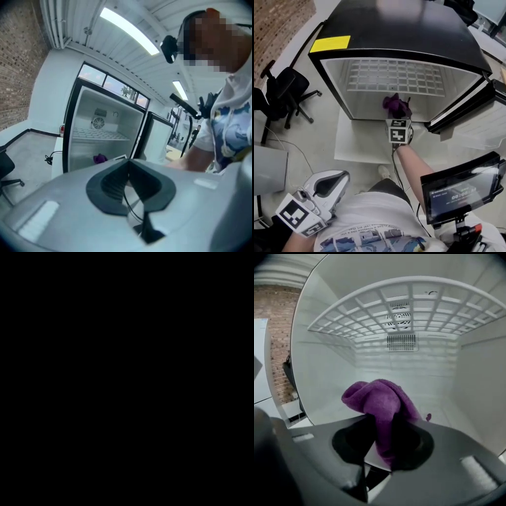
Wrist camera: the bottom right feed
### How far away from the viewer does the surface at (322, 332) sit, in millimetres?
143 millimetres from the camera.

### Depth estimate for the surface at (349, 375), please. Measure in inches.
Roughly 10.1 inches from the viewpoint.

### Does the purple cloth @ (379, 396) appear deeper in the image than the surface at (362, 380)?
No

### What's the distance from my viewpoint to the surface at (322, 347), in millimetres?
The surface at (322, 347) sits about 158 millimetres away.

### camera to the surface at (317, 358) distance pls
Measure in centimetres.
Depth: 15.1 centimetres.

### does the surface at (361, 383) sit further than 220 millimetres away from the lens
No

